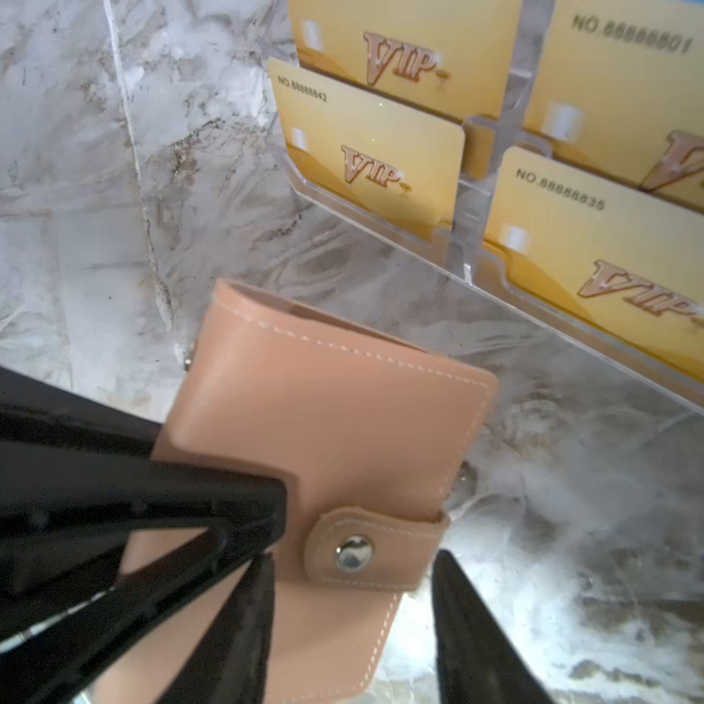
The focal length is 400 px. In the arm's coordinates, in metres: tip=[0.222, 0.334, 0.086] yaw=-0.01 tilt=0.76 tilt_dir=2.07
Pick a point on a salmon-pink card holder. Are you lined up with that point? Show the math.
Salmon-pink card holder: pixel (323, 415)
Going straight down, the gripper lands at: (364, 562)
Gap right in the image ≈ -0.001 m
Gap up in the image ≈ 0.035 m
Image right, in the arm's axes = (cos(yaw), sin(yaw)) = (cos(-0.01), sin(-0.01)) = (1.000, -0.010)
Image up, in the arm's axes = (-sin(yaw), cos(yaw)) = (0.010, 1.000)
Move = gap right × image right + gap up × image up = -0.001 × (1.000, -0.010) + 0.035 × (0.010, 1.000) = (-0.001, 0.035) m
Target = tip + move = (0.222, 0.334) + (-0.001, 0.035) = (0.221, 0.369) m
Length of the move = √((-0.001)² + 0.035²) = 0.035 m
Lined up (within 0.02 m)? 0.035 ≥ 0.02, so no
